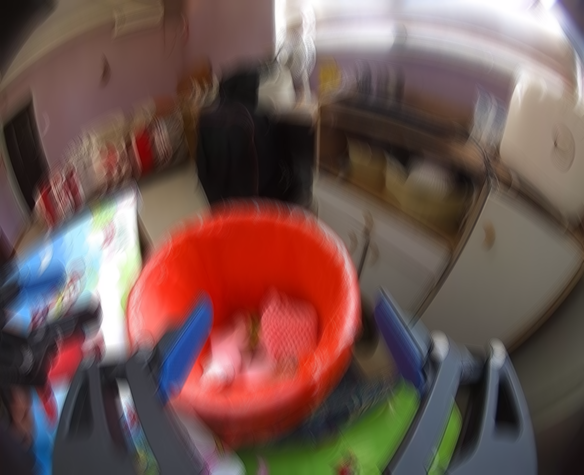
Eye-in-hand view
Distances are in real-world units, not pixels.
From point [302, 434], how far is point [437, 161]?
about 63.0 cm
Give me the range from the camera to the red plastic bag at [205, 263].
about 32.0 cm
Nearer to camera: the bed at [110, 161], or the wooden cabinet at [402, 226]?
the wooden cabinet
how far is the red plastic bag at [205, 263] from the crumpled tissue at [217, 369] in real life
about 16.7 cm
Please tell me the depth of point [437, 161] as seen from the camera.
about 46.0 cm
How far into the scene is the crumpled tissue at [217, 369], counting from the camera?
about 28.8 cm
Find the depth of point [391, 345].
about 8.6 cm
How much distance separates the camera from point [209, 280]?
about 33.7 cm
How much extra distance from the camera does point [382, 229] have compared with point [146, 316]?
about 36.7 cm
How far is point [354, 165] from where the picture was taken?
about 66.1 cm
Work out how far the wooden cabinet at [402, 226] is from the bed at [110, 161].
about 238.6 cm
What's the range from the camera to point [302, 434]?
about 22.1 cm
